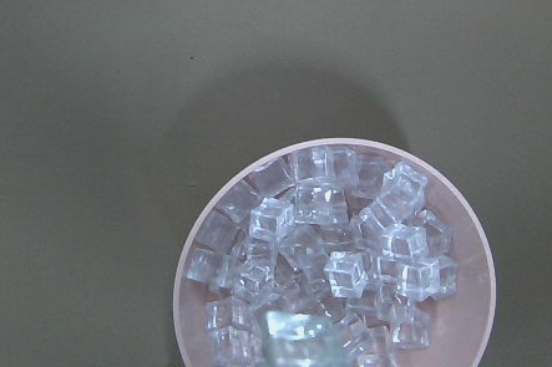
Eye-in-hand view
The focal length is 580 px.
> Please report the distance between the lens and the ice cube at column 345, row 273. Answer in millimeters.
385 millimeters
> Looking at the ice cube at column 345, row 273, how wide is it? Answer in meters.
0.026 meters
